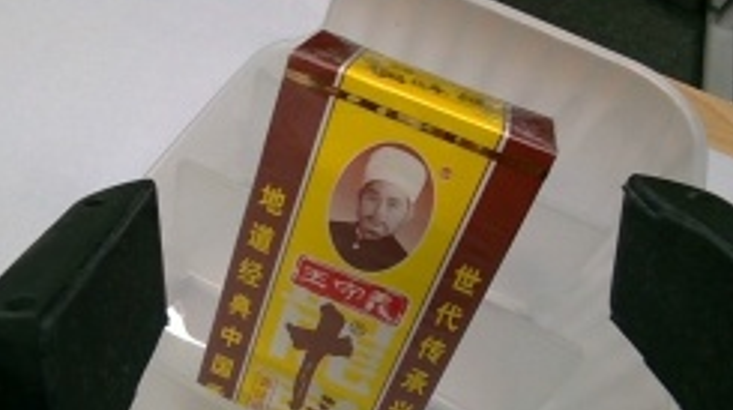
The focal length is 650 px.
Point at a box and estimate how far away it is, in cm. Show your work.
Position in the image: (408, 163)
Edge pixels: (252, 195), (477, 306)
Size in pixels = sqrt((477 - 252)**2 + (306 - 195)**2) = 251 px
Real size ~ 5.8 cm
Distance = focal length * real size / size in pixels = 650 * 5.8 / 251 = 15.0 cm
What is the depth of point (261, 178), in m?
0.151
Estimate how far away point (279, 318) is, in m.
0.165
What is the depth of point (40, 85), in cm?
28.2
